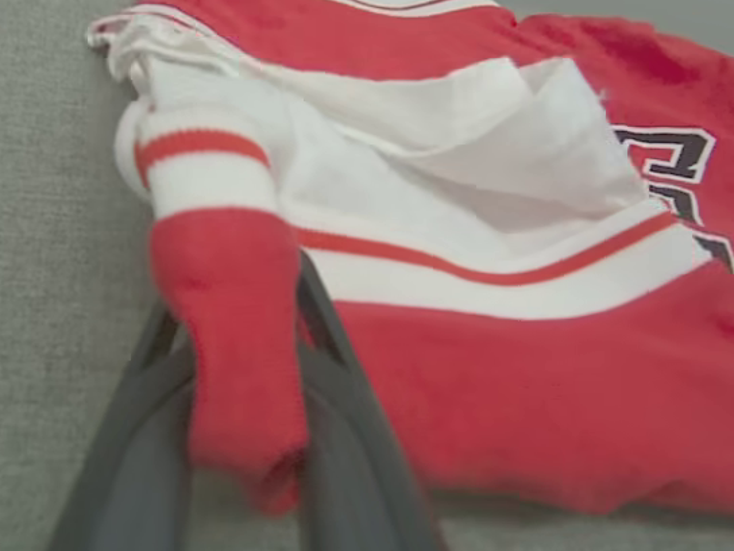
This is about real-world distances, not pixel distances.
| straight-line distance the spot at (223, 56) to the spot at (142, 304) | 0.091 m |
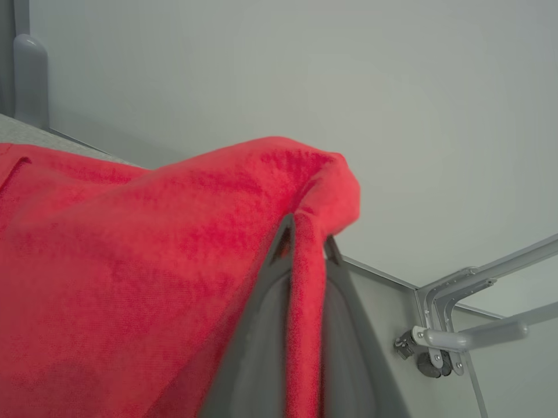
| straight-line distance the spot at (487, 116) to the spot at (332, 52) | 0.257 m |
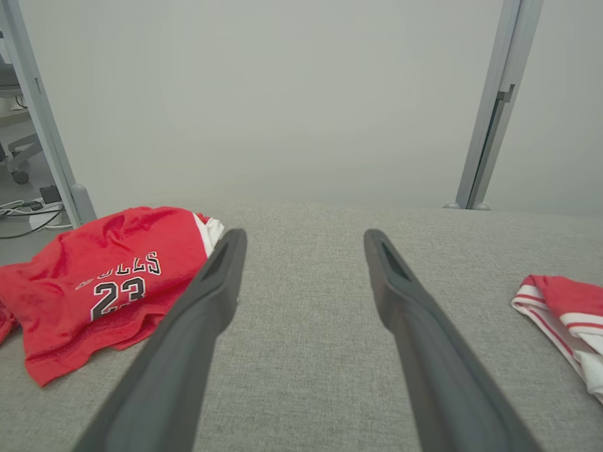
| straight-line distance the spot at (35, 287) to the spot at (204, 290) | 0.221 m |
